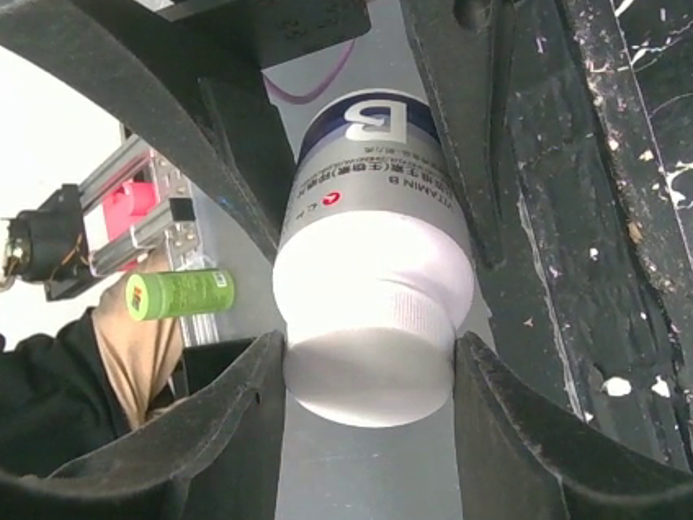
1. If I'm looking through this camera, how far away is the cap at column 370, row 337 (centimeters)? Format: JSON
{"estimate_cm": 13.2}
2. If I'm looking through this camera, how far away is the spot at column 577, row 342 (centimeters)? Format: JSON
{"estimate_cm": 43.7}
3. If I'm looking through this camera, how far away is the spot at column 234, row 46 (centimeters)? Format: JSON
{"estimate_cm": 18.5}
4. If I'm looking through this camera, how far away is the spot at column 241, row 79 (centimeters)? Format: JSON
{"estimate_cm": 18.8}
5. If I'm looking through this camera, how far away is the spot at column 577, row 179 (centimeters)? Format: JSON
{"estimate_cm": 43.2}
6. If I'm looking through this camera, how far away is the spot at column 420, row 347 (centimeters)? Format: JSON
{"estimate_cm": 13.2}
